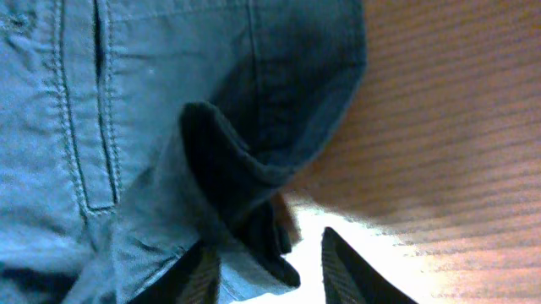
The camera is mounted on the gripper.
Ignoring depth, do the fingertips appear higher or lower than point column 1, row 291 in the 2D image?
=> Higher
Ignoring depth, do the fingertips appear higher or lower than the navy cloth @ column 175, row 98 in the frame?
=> Lower
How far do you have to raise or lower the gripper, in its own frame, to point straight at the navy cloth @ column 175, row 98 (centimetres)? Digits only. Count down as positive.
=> -4.5
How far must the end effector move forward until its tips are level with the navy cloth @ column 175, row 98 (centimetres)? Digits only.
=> 3.5
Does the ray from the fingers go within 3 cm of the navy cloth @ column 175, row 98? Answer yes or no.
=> No
